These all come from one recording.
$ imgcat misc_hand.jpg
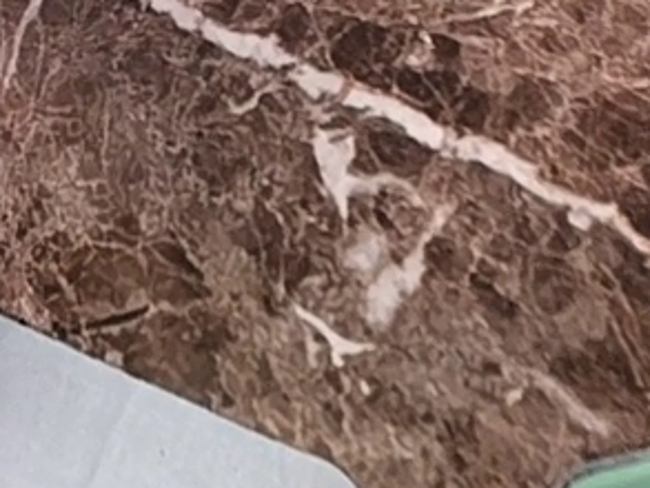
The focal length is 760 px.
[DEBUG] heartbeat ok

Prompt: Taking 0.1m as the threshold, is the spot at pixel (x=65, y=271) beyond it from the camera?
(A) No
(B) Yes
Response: (B)

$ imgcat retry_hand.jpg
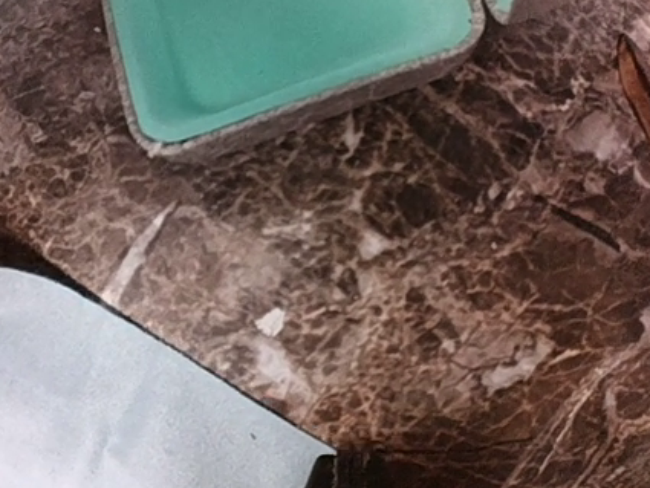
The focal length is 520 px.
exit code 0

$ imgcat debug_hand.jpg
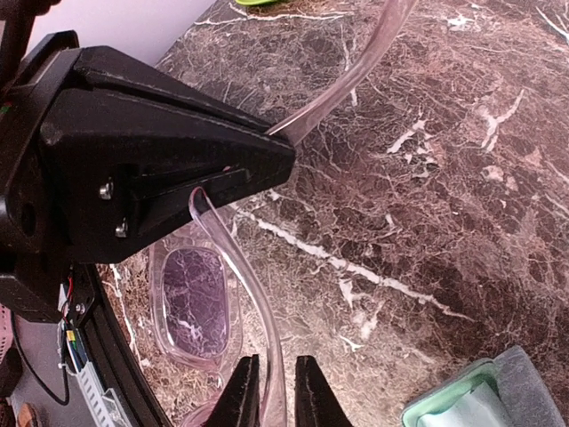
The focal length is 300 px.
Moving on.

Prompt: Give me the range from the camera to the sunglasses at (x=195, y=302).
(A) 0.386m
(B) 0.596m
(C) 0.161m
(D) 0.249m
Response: (D)

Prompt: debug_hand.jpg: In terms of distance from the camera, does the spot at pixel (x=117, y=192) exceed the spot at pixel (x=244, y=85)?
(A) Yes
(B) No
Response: (B)

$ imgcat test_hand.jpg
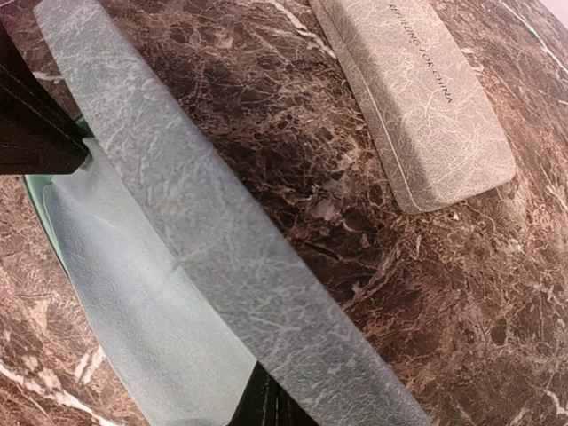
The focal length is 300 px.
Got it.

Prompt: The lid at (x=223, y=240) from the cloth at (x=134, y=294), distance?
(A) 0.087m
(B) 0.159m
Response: (A)

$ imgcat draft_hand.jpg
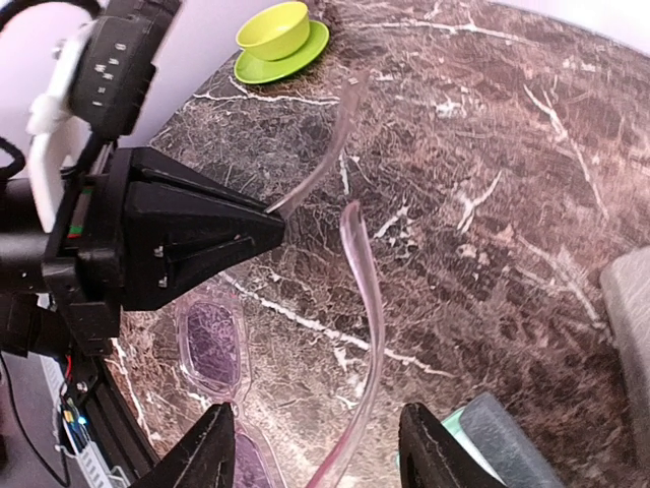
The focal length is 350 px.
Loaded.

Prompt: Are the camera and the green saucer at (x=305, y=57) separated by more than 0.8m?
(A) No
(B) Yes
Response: (A)

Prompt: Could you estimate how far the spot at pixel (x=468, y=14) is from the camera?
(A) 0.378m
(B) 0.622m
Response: (A)

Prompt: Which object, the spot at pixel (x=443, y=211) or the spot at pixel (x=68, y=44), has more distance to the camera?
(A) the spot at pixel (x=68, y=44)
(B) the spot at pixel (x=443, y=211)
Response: (B)

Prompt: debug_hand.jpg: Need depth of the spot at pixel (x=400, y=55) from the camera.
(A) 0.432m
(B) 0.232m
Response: (B)

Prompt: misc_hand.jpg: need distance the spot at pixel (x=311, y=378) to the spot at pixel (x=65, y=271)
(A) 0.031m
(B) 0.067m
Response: (B)

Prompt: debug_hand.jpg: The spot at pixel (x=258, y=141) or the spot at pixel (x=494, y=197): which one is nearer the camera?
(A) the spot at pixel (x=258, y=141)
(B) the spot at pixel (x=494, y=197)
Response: (A)

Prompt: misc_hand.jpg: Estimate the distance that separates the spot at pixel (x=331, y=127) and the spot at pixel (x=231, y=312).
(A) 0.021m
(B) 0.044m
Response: (B)

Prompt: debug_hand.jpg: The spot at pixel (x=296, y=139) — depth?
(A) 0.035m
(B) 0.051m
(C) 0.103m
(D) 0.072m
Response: (C)

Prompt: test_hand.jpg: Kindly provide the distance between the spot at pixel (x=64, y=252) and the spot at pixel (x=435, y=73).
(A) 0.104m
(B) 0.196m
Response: (B)

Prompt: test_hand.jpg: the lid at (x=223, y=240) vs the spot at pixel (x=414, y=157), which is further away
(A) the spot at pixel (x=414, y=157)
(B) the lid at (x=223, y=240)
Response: (A)

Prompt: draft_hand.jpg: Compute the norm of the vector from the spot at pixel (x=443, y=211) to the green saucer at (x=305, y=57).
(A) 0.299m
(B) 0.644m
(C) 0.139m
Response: (A)

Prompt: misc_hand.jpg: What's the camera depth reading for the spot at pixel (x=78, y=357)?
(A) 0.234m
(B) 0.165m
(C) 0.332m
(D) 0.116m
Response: (B)

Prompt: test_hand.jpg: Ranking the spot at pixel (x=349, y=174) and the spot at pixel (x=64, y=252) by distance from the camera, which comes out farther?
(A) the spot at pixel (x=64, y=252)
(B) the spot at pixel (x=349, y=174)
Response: (B)

